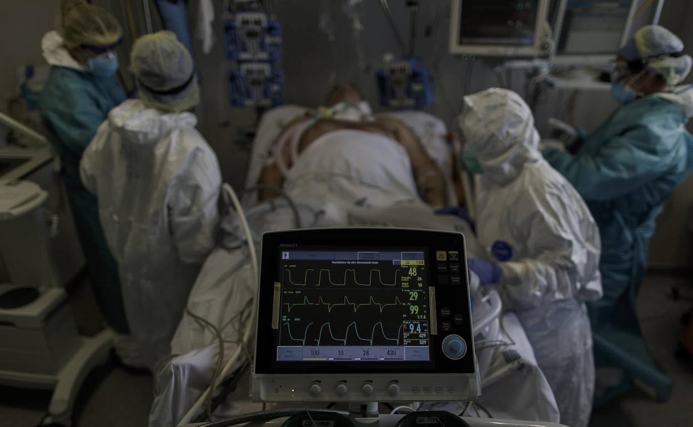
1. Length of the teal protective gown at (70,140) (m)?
About 1.19 m.
